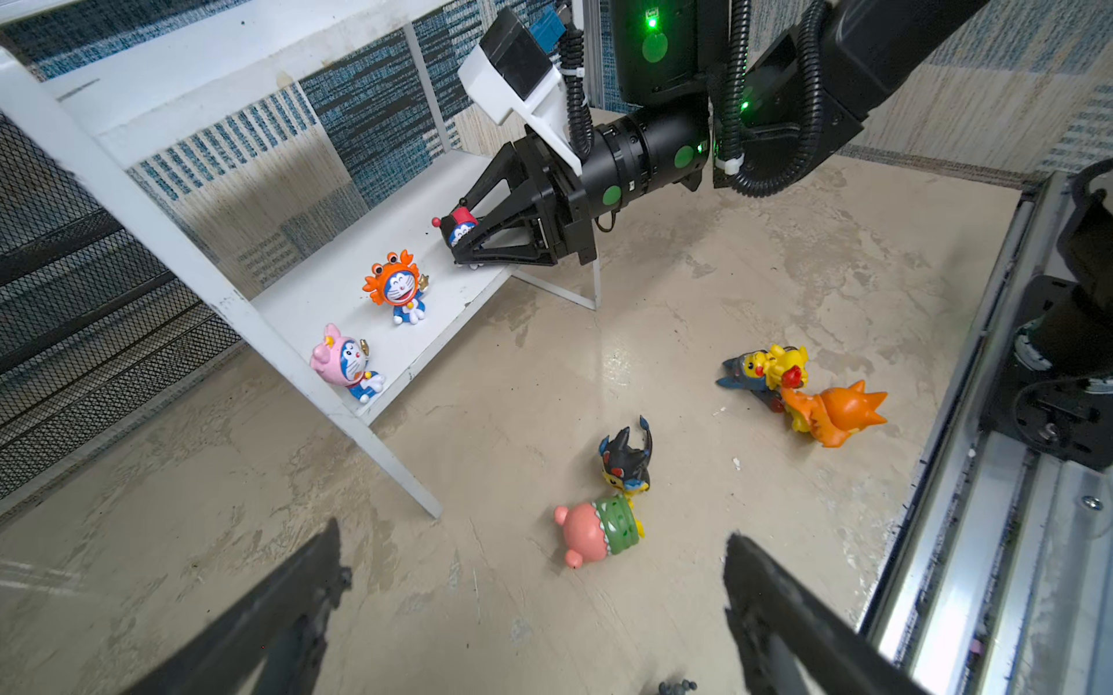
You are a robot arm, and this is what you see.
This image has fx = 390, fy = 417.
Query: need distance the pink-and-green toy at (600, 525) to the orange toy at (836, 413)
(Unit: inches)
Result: approximately 8.6 in
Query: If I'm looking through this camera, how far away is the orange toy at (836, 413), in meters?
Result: approximately 0.326 m
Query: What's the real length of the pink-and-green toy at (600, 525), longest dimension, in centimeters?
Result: approximately 6.0 cm
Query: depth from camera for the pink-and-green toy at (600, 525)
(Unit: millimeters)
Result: approximately 303 mm
